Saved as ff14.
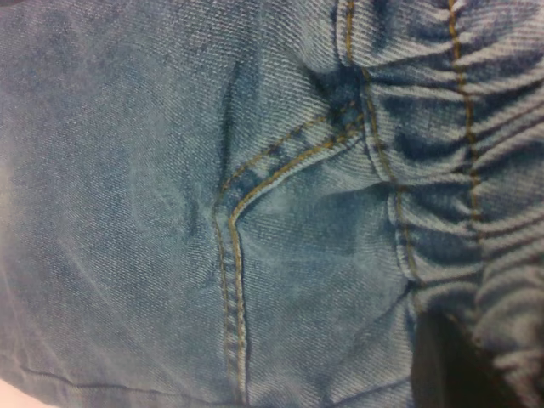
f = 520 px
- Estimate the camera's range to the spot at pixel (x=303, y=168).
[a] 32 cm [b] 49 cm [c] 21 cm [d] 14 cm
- [d] 14 cm
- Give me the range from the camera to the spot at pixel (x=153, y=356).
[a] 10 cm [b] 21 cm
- [b] 21 cm
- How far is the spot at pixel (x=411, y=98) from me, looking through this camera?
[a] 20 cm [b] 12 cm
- [b] 12 cm
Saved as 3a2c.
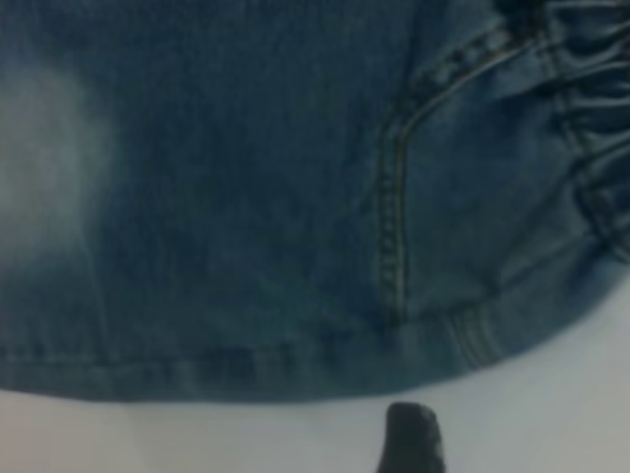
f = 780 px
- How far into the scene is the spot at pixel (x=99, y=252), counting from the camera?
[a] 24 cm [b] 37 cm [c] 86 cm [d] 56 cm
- [b] 37 cm
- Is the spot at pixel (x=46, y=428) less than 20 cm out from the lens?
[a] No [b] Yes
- [a] No
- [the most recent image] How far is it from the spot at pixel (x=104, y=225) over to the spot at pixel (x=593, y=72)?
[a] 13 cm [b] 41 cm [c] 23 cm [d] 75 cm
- [c] 23 cm
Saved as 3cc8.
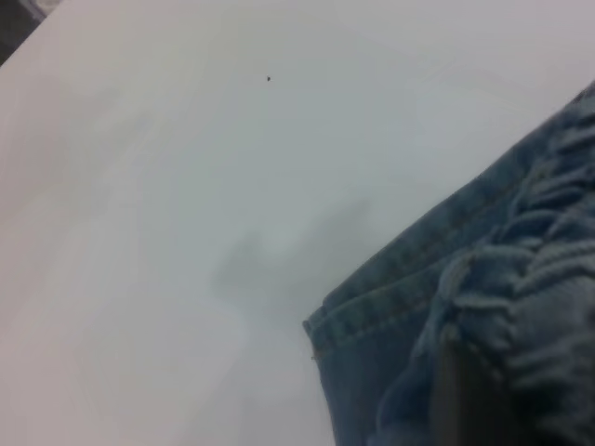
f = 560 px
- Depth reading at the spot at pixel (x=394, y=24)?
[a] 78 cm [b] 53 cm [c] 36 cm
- [c] 36 cm
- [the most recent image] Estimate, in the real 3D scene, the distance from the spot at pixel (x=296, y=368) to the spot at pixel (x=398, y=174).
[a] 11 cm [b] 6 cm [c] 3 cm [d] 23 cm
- [a] 11 cm
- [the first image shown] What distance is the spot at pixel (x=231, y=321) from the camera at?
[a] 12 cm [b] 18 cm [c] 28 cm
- [b] 18 cm
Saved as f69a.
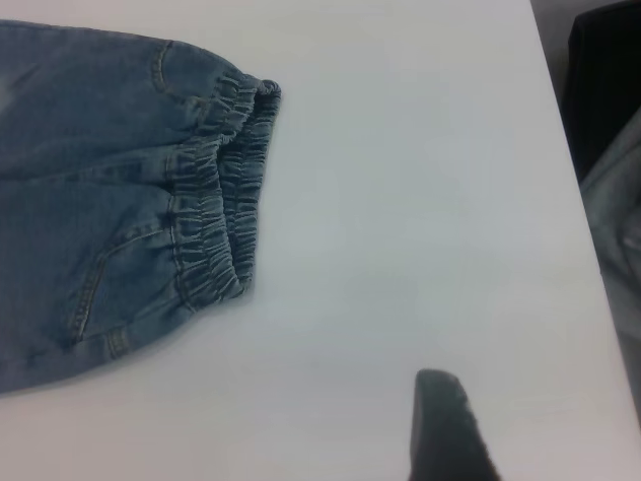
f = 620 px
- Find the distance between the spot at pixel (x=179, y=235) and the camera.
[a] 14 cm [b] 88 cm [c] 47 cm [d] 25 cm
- [c] 47 cm
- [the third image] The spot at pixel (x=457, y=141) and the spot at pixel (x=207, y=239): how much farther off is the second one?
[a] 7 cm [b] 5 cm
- [b] 5 cm
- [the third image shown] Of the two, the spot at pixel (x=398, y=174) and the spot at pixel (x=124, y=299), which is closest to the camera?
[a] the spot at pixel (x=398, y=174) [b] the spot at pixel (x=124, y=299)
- [a] the spot at pixel (x=398, y=174)
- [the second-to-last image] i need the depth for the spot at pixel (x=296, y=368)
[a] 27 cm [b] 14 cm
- [a] 27 cm
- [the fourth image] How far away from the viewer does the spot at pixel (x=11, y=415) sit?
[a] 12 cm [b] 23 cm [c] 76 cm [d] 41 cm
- [d] 41 cm
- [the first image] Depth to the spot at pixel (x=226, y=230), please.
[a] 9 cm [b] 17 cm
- [b] 17 cm
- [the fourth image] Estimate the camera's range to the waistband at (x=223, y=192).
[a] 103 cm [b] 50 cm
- [b] 50 cm
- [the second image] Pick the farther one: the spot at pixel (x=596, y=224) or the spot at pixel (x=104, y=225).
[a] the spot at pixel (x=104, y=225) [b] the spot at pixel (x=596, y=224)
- [a] the spot at pixel (x=104, y=225)
